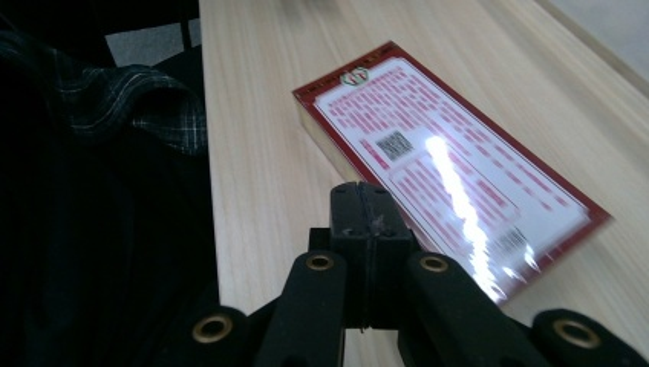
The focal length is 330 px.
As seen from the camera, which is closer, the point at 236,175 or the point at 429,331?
the point at 429,331

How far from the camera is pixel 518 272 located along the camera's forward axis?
10.3 centimetres

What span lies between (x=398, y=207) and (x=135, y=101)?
0.248m

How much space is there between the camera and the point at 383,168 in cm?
12.8

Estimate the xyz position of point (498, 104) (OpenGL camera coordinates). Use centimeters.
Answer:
(8.7, 3.9, -16.5)

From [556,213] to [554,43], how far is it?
0.404ft

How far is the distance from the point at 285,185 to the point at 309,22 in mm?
127

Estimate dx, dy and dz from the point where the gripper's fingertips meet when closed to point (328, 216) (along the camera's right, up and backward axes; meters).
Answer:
(-0.007, -0.008, -0.035)

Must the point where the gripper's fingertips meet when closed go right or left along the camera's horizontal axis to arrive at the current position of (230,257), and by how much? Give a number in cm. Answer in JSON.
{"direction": "left", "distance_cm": 4.9}

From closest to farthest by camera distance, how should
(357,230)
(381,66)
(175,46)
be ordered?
1. (357,230)
2. (381,66)
3. (175,46)

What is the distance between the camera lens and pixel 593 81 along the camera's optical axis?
16.5cm

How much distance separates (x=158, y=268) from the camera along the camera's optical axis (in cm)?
23.5

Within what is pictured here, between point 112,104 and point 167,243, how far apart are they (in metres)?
0.126

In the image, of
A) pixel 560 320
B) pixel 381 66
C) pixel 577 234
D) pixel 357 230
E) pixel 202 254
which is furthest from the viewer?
pixel 202 254

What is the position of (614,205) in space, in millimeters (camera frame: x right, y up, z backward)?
(117, -9, -133)

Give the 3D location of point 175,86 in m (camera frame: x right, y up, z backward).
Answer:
(-0.120, 0.079, -0.268)

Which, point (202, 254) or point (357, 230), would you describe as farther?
point (202, 254)

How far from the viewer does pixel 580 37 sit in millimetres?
179

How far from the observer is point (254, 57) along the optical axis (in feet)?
0.689

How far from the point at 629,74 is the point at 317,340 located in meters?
0.200

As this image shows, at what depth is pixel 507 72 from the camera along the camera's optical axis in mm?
176

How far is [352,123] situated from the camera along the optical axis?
0.464 feet

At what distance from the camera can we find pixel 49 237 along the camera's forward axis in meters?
0.185

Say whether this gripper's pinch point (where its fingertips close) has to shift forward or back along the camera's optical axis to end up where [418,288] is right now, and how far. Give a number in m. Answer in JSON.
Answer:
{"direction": "back", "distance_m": 0.048}

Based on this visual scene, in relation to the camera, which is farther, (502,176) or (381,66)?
(381,66)

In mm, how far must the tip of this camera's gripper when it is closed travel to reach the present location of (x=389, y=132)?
40

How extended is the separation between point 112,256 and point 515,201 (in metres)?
0.228
